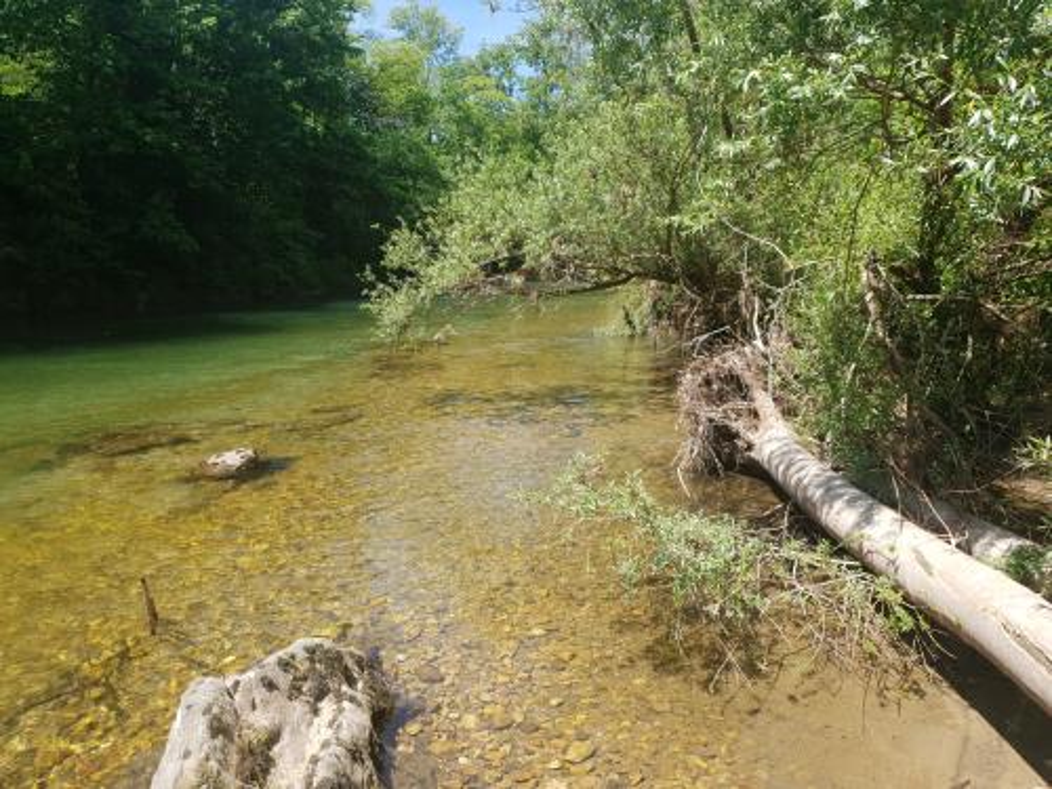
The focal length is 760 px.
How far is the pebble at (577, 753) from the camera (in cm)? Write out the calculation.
Opposite edges: (564, 752), (595, 752)
Real span ≈ 17.6 cm
Span in pixels = 595 − 564 = 31 px
Distance = focal length × real span / span in pixels = 760 × 17.6 / 31 = 431.5 cm
